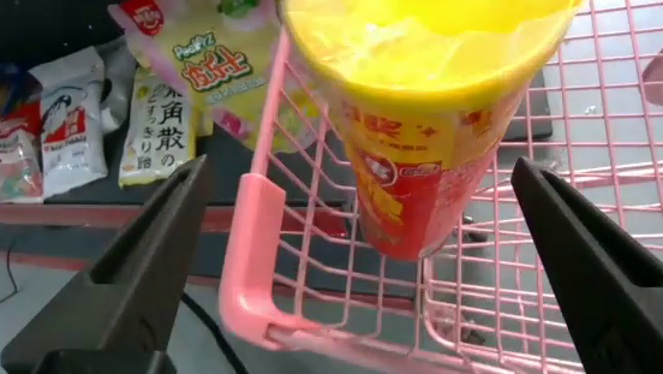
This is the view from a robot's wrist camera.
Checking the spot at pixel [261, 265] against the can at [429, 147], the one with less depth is the can at [429, 147].
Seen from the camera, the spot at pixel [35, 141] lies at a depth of 63 cm.
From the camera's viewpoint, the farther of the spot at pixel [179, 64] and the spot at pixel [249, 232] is the spot at pixel [179, 64].
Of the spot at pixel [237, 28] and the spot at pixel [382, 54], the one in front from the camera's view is the spot at pixel [382, 54].
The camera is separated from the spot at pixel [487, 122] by 10 cm.
